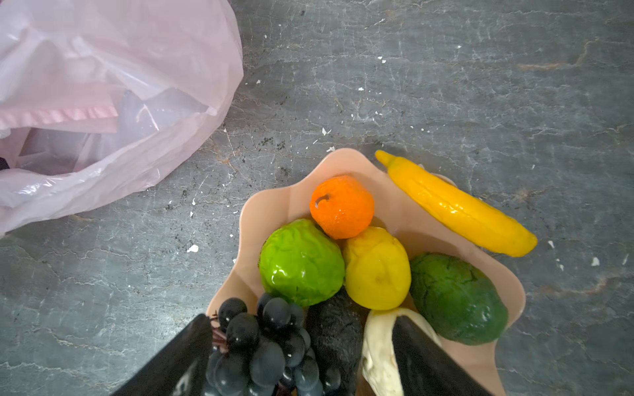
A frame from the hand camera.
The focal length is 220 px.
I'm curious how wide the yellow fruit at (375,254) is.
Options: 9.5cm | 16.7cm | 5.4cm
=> 5.4cm
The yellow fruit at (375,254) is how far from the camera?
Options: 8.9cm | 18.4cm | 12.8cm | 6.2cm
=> 18.4cm
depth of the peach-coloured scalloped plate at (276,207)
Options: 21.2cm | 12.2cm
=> 21.2cm
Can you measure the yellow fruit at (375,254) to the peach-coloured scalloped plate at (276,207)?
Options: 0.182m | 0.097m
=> 0.097m
